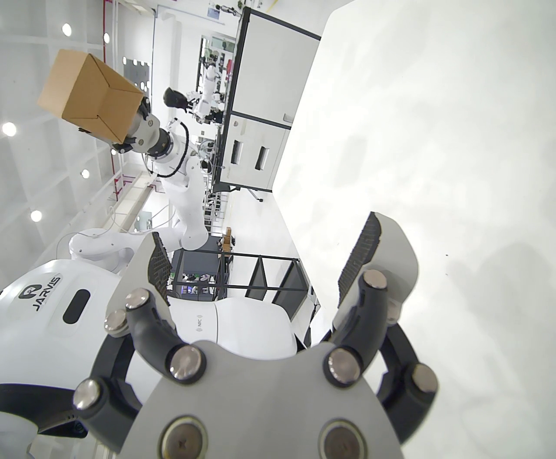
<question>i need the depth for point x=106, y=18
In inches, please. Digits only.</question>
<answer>178.5</answer>
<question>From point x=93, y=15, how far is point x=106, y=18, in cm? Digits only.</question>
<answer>31.7</answer>
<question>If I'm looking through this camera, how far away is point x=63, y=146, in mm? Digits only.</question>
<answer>4342</answer>
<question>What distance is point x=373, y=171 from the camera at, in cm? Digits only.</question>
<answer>35.4</answer>
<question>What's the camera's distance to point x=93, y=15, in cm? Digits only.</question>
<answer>429.9</answer>
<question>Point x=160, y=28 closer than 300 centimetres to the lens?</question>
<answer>no</answer>
